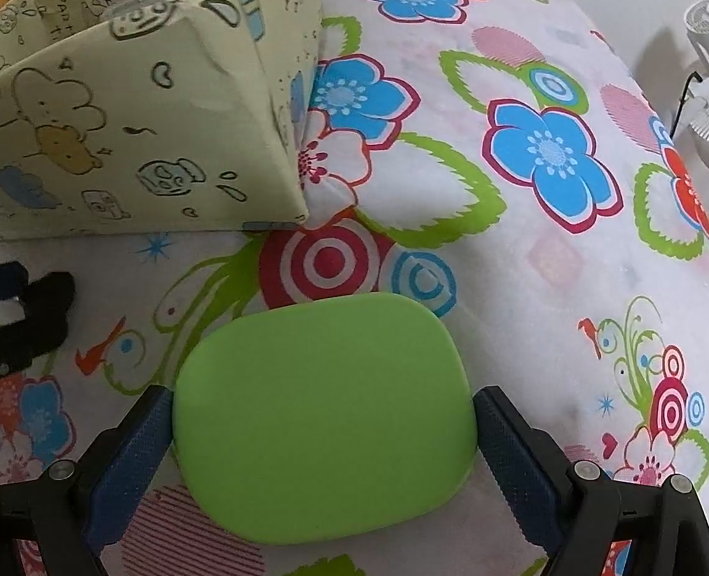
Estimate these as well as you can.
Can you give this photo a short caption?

Green rounded object between gripper fingers

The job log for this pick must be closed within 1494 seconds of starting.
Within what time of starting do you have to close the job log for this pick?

1494 seconds

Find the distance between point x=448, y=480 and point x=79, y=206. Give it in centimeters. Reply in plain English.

16.0 cm or so.

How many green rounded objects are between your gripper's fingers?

One

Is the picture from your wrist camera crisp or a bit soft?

A bit soft and grainy

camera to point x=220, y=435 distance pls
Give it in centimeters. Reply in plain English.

The camera is 9.8 cm from point x=220, y=435.

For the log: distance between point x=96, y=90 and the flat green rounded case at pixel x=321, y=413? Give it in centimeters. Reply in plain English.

10.6 cm or so.

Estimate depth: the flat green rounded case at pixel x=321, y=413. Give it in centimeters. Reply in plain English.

It's about 10.3 cm away.

